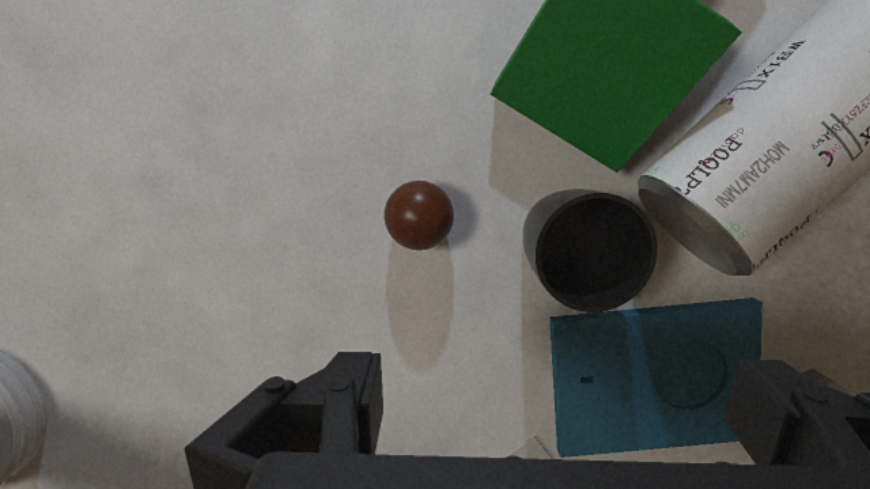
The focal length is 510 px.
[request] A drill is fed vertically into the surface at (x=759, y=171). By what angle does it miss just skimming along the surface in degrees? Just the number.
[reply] 68
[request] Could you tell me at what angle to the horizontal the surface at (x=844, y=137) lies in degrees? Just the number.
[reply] 1
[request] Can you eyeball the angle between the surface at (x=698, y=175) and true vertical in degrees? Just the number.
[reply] 41
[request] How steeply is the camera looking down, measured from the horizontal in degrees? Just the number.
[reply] 79
